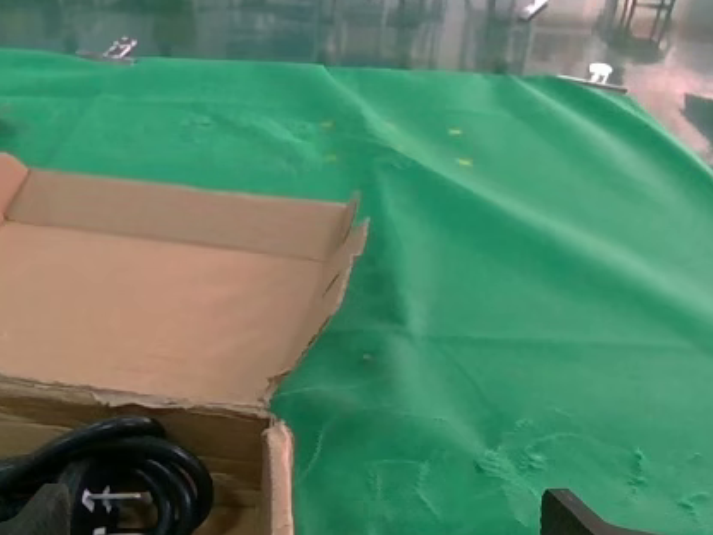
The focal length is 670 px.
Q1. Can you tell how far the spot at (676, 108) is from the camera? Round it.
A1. 247 centimetres

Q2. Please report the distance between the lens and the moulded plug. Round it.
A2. 24 centimetres

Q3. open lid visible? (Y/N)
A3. Y

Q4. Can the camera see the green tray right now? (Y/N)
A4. N

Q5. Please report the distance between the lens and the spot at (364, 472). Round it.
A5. 29 centimetres

